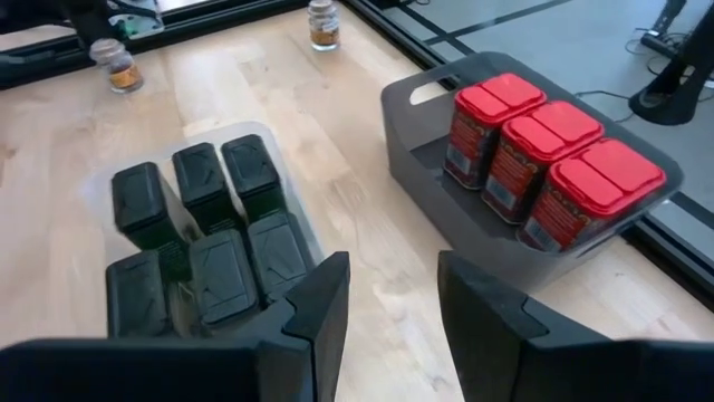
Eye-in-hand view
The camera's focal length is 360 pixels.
Q1. Is the lid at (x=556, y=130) the wrong answer to 'which is more to the right in this image, the lid or the jar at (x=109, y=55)?'
(a) no
(b) yes
A1. a

Q2. If the jar and the lid were lined up directly in front of the lens without changing how far each is from it, which would be at least partly hidden, the lid or the jar?
(a) the jar
(b) the lid
A2. a

Q3. When pixel columns are numbered from the left, which object has the smaller column index, the jar or the lid?
(a) the jar
(b) the lid
A3. a

Q4. A shout from the camera bounces off each object. Which of the jar or the lid sends its echo back quicker?
(a) the jar
(b) the lid
A4. b

